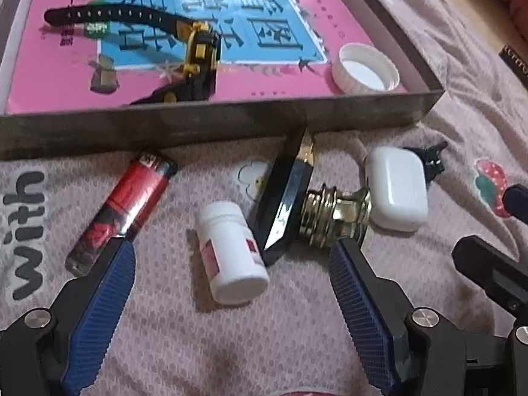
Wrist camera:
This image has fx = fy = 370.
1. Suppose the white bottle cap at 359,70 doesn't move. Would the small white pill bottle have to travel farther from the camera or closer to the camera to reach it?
farther
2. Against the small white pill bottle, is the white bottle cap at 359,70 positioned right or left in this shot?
right
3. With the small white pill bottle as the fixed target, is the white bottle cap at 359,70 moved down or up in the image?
down
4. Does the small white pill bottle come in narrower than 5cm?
yes
